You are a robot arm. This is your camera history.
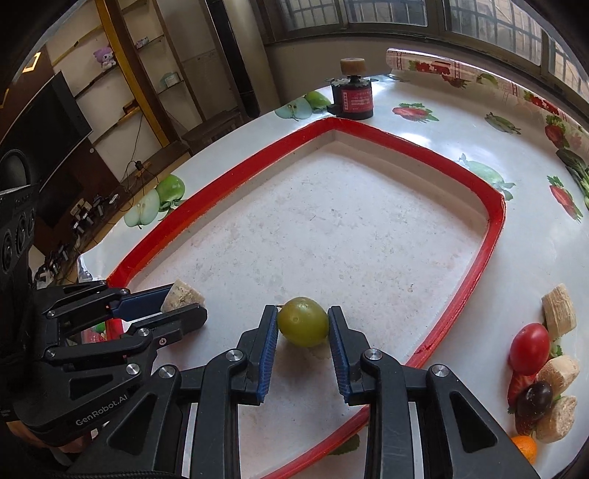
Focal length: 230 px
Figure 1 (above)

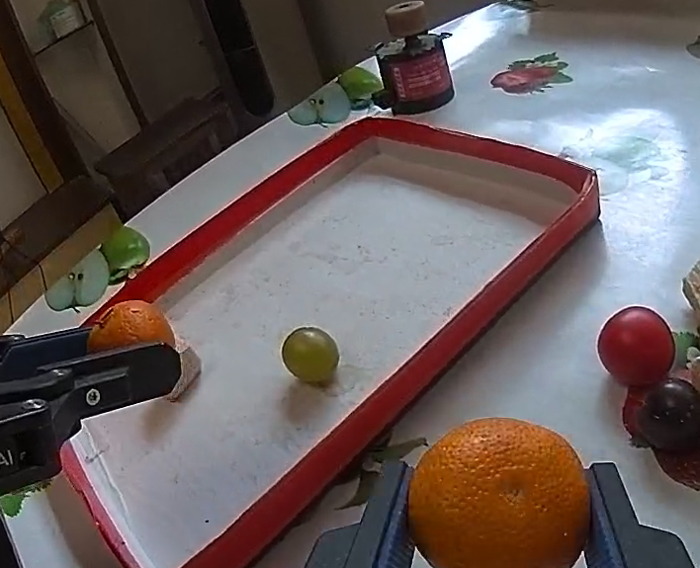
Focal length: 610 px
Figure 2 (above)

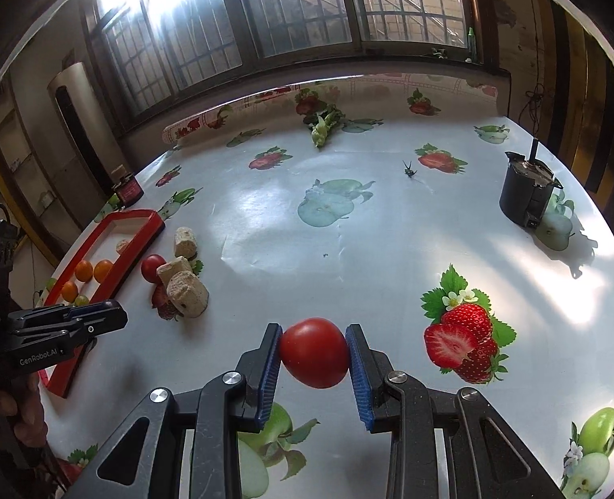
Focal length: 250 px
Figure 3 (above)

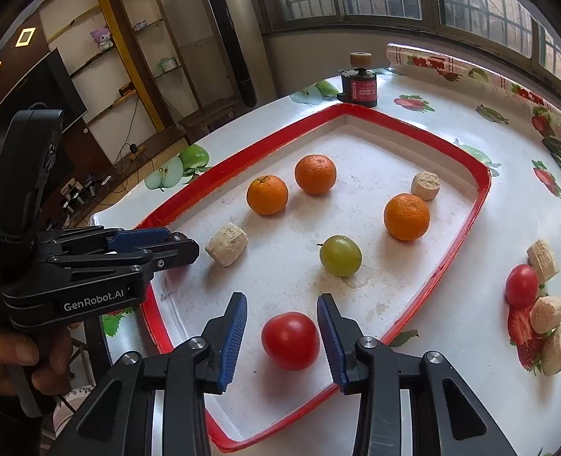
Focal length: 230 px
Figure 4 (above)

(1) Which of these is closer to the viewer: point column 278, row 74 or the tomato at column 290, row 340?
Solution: the tomato at column 290, row 340
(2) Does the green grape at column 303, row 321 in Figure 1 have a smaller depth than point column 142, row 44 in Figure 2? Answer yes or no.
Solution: yes
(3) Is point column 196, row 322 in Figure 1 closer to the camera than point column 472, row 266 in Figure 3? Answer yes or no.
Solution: yes
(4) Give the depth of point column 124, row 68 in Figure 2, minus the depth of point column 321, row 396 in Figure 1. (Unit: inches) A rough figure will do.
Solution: 72 inches
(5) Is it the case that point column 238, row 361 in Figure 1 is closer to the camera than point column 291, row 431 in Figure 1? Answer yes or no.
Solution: yes
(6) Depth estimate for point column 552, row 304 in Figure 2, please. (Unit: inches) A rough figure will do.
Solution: 11 inches
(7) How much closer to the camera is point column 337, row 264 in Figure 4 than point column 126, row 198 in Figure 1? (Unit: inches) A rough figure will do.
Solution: 43 inches
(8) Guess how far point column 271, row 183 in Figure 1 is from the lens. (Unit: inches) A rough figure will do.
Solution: 8 inches
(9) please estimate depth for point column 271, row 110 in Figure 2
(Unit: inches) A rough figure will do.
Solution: 82 inches
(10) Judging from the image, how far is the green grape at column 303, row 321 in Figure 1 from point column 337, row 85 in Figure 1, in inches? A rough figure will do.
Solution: 12 inches
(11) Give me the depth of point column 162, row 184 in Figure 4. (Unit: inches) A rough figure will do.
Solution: 10 inches
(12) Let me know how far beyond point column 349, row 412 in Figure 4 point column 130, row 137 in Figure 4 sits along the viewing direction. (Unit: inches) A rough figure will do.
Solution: 57 inches
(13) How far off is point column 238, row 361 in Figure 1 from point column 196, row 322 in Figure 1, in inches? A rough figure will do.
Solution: 3 inches
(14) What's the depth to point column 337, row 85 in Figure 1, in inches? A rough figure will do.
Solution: 9 inches
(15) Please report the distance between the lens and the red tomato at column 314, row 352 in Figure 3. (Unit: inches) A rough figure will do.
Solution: 4 inches
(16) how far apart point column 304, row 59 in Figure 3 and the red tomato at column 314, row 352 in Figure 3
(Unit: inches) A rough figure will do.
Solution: 58 inches
